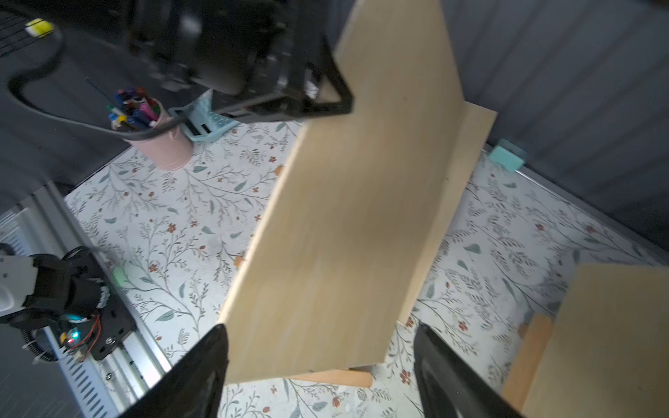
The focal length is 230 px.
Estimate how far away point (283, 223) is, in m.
0.178
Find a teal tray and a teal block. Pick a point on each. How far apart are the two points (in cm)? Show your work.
Teal tray: pixel (206, 123), depth ≈ 56.1 cm
Teal block: pixel (507, 157), depth ≈ 48.6 cm
Gap in the image plane ≈ 66.8 cm
Depth gap = 56.1 - 48.6 = 7.5 cm
Straight-line distance = √(gap in the image plane² + depth gap²) = √(66.8² + 7.5²) = 67.2 cm
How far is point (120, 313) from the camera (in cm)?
42.0
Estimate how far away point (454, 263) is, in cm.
43.8
